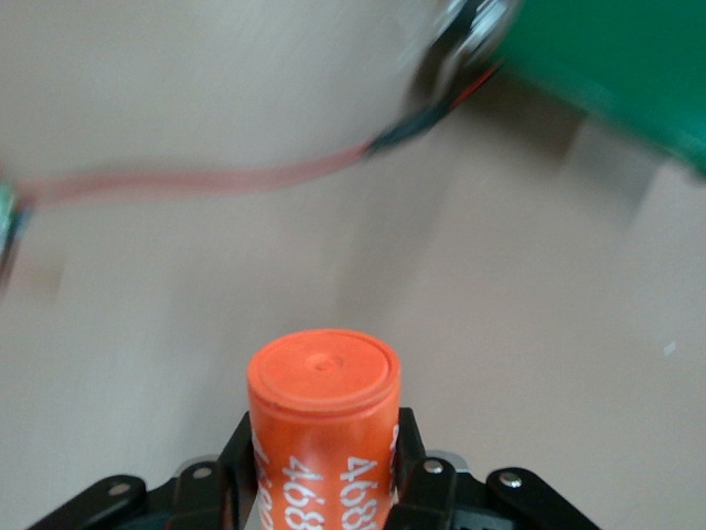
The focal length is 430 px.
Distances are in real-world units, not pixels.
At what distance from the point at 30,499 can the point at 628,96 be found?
406 mm

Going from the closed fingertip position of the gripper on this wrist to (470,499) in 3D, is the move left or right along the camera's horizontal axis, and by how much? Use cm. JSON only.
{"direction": "right", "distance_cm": 3.9}

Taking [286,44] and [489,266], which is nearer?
[286,44]

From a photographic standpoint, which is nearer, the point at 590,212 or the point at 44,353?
the point at 44,353

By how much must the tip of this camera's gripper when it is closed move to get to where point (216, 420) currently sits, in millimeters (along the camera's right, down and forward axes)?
(-79, 33, 107)

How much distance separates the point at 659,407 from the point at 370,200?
0.29 meters

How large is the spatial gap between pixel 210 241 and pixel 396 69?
0.15 metres

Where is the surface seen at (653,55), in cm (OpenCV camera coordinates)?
(14.8, -10.7, 21.2)

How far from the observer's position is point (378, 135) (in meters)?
0.26

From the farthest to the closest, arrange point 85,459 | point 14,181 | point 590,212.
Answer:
1. point 590,212
2. point 85,459
3. point 14,181

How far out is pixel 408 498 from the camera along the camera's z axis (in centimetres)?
9.8

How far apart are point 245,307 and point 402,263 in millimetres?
102

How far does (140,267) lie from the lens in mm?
246

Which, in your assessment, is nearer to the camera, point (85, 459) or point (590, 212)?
point (85, 459)

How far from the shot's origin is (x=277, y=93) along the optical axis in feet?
0.80

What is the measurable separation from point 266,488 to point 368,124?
20.3cm

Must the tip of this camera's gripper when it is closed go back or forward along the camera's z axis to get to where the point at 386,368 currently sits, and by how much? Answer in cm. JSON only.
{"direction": "back", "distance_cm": 3.4}

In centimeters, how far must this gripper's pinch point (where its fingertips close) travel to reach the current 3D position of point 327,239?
12.9

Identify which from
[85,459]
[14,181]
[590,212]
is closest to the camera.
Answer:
[14,181]

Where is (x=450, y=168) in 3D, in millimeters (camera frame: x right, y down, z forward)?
(60, -64, 271)

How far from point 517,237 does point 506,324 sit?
0.199 ft

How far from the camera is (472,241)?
283mm

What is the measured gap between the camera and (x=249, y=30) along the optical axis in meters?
0.23

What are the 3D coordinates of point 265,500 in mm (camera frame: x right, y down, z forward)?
(-28, 72, 132)

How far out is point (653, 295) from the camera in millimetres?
319

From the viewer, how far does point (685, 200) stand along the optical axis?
31.0cm

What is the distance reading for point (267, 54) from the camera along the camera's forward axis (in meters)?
0.24
